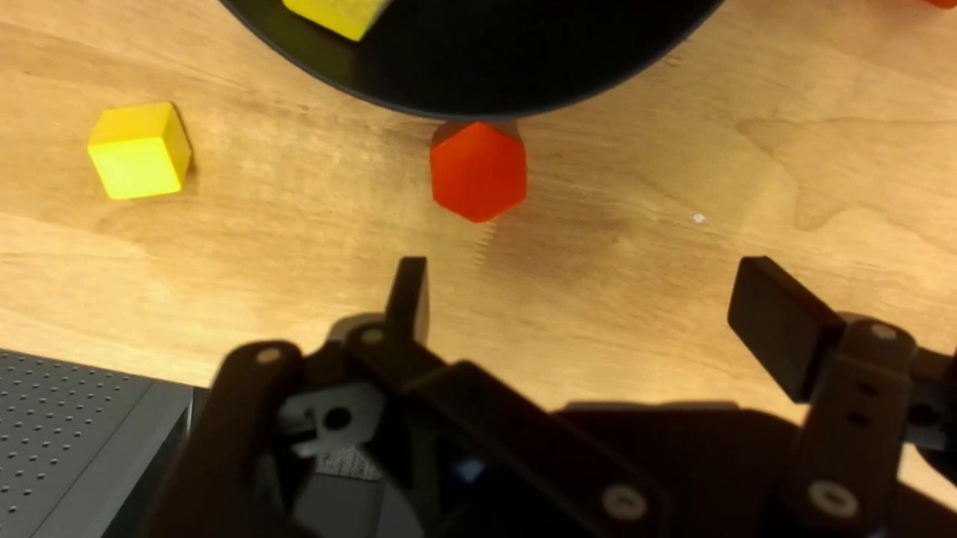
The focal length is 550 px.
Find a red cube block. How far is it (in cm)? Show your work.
Location: (479, 173)
Edges: (431, 173), (527, 172)
Apparent size = √((527 − 431)² + (173 − 172)²) = 96 px
True size ≈ 3.7 cm
Distance from the camera = focal length × true size / apparent size = 550 × 3.7 / 96 = 21.2 cm
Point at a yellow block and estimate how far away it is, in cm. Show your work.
Location: (140, 152)
Edges: (133, 105), (145, 196)
Apparent size = √((145 − 133)² + (196 − 105)²) = 92 px
True size ≈ 3.7 cm
Distance from the camera = focal length × true size / apparent size = 550 × 3.7 / 92 = 22.1 cm
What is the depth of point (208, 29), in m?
0.216
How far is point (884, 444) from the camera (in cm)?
7.7
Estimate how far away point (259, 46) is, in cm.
21.9
